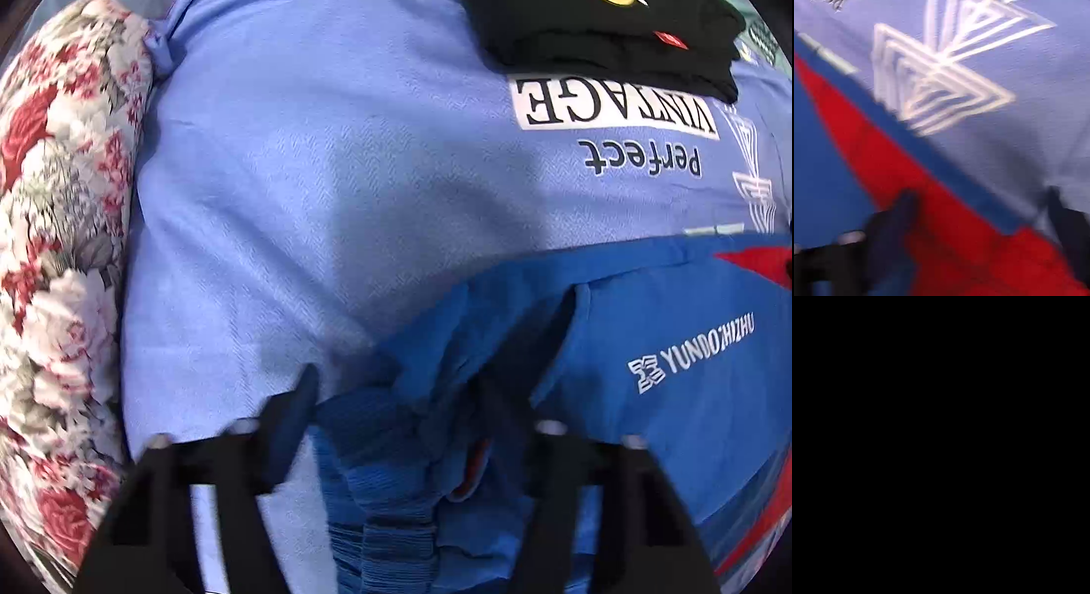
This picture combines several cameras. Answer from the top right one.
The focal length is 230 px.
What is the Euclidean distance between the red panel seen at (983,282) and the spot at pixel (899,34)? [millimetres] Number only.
182
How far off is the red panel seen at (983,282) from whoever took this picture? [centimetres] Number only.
12.2
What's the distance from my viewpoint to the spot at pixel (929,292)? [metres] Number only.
0.122
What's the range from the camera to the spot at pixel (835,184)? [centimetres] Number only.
13.8
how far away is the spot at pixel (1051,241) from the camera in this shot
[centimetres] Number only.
12.4
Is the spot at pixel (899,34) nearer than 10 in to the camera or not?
Yes.
